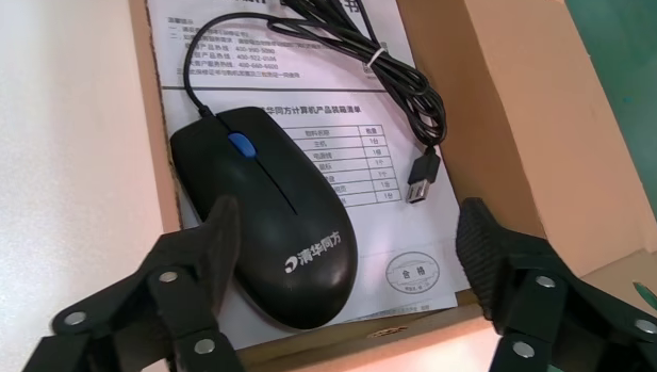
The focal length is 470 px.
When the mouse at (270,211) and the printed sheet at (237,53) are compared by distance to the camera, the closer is the mouse.
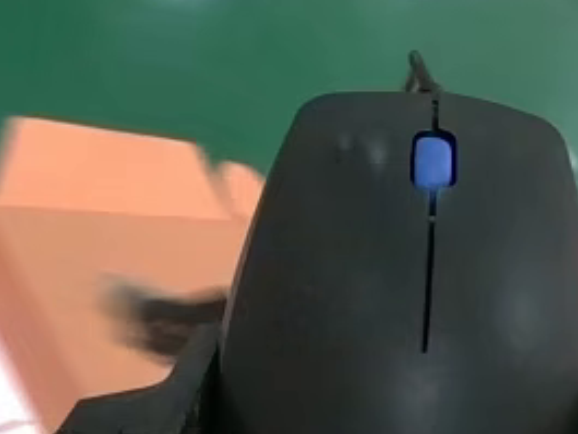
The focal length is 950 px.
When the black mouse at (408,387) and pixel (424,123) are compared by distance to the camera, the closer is the black mouse at (408,387).
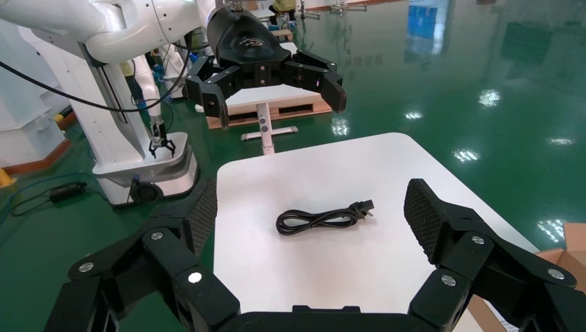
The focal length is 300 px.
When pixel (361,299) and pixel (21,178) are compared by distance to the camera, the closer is pixel (361,299).
